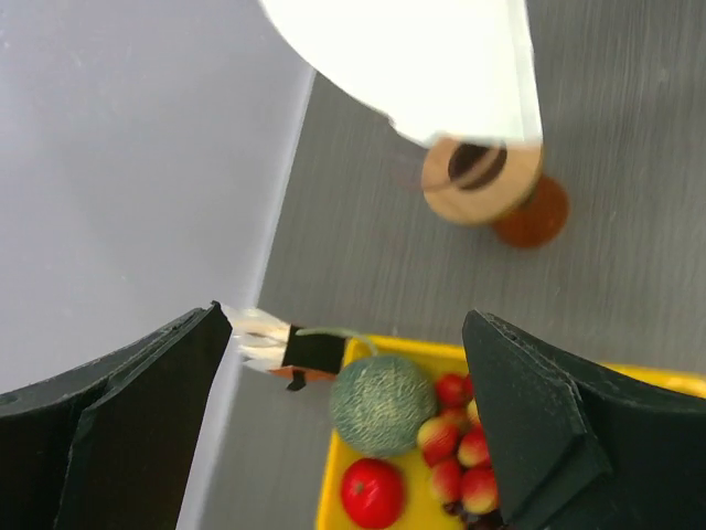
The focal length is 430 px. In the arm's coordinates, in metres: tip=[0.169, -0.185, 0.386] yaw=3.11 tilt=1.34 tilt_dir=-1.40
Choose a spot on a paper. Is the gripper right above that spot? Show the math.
Paper: at (445, 66)
Going straight down, the gripper lands at: (597, 397)
Error right in the picture ≈ 0.045 m, ignoring height (the point only appears left of the landing spot because of the viewpoint)
Error up in the picture ≈ 0.088 m
Picture right, in the arm's axes = (cos(yaw), sin(yaw)) = (cos(3.11), sin(3.11)) = (-1.000, 0.032)
Picture up, in the arm's axes = (-sin(yaw), cos(yaw)) = (-0.032, -1.000)
Move = error right * picture right + error up * picture up = 0.045 * (-1.000, 0.032) + 0.088 * (-0.032, -1.000) = (-0.048, -0.087) m
Goal = tip + move = (0.169, -0.185) + (-0.048, -0.087) = (0.121, -0.272) m
Distance to move = sqrt((-0.048)^2 + (-0.087)^2) = 0.099 m
Lined up (within 0.02 m)? 0.099 >= 0.02, so no
